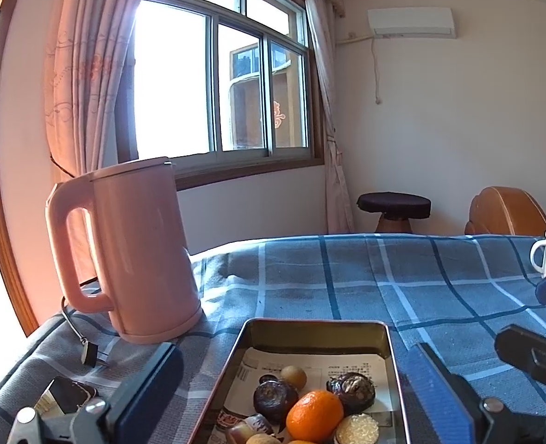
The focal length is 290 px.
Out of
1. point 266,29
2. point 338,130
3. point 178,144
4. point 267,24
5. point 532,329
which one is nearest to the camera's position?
point 532,329

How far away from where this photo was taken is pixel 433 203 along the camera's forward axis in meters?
2.269

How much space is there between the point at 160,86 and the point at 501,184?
8.540 feet

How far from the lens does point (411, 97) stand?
2165 mm

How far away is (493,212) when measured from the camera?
1.269 metres

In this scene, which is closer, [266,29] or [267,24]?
[266,29]

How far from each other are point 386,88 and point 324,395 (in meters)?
2.694

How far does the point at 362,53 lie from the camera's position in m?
2.285

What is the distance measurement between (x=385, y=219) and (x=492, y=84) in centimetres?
164.5

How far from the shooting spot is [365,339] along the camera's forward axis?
10.61 inches

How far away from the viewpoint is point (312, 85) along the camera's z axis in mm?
2257

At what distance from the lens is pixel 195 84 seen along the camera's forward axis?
4.459ft

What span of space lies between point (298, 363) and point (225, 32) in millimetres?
1825

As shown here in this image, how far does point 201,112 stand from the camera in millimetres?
1425

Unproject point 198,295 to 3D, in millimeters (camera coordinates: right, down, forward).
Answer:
(-110, 105, 395)

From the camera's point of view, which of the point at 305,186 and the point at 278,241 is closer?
the point at 278,241

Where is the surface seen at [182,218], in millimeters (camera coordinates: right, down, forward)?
(-414, -24, 1259)

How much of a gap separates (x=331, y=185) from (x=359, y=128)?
2.093 ft

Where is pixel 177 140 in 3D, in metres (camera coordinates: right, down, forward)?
(-0.473, -0.417, 1.319)

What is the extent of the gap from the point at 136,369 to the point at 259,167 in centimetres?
154.0

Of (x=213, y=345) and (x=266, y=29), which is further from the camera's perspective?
(x=266, y=29)

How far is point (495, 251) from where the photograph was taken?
432 millimetres

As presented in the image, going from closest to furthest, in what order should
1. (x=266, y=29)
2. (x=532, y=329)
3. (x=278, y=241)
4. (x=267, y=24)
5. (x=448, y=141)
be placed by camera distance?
(x=532, y=329), (x=278, y=241), (x=266, y=29), (x=267, y=24), (x=448, y=141)
